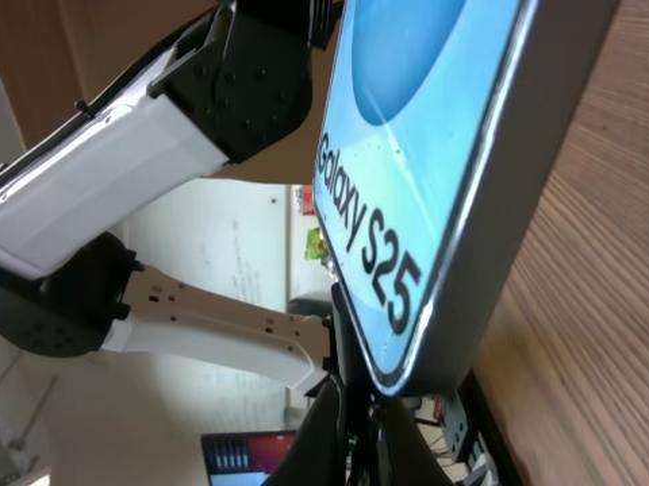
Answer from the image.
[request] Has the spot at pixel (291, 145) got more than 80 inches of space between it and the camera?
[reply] No.
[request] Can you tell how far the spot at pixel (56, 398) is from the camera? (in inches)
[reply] The camera is 138.6 inches from the spot at pixel (56, 398).
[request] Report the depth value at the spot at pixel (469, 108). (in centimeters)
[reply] I'd estimate 3.6 centimeters.
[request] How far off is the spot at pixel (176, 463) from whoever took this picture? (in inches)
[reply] About 152.2 inches.
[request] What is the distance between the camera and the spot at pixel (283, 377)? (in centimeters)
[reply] It's roughly 42.8 centimeters from the lens.
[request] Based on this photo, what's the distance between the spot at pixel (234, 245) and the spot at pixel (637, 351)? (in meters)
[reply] Around 2.935 meters, point to point.
